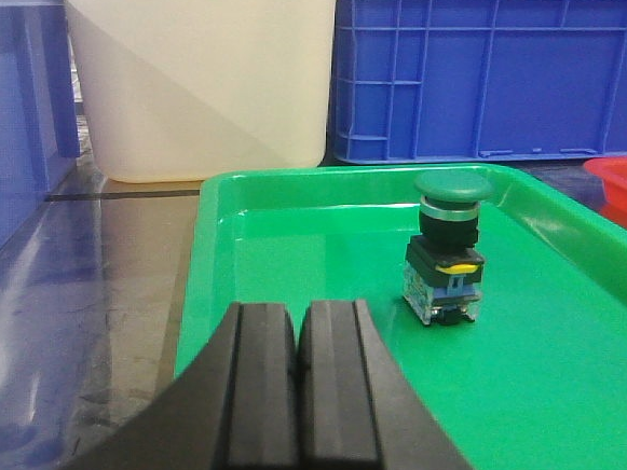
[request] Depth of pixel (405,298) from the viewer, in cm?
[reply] 30.3 cm.
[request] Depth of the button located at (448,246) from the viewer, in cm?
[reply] 26.8 cm.
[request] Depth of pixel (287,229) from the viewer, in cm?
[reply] 39.9 cm.
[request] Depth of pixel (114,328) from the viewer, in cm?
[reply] 28.1 cm.
